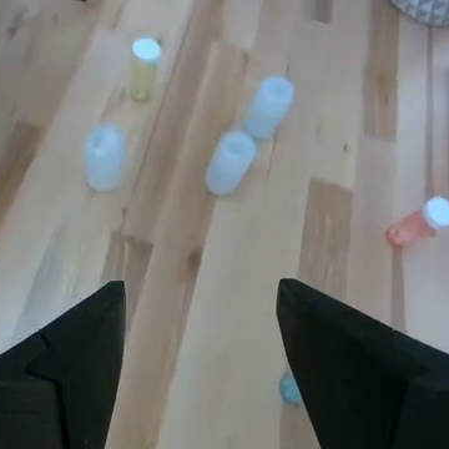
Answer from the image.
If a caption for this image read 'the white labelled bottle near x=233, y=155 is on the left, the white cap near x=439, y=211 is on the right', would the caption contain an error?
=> no
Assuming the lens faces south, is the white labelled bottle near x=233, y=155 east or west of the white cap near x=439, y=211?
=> east
